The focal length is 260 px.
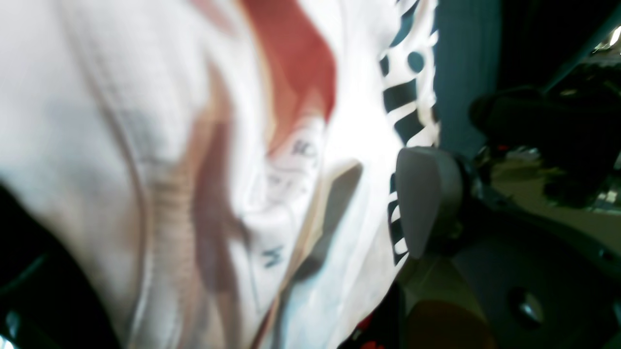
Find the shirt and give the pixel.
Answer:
(145, 145)

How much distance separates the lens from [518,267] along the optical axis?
0.06 m
